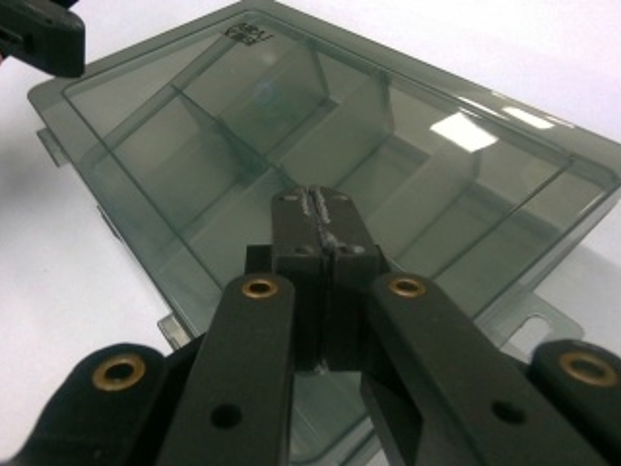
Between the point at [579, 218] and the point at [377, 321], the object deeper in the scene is the point at [579, 218].
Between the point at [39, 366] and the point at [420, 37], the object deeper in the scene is the point at [420, 37].
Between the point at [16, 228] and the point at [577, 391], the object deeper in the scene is the point at [16, 228].
